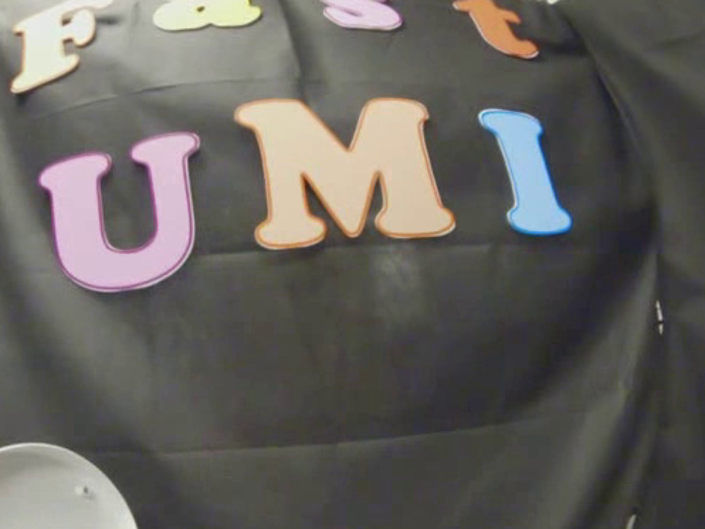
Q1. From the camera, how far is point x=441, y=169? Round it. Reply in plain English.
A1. It's about 34 inches away.

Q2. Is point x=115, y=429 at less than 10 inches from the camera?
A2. no

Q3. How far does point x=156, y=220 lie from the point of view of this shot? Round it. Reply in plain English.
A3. Depth: 30 inches.

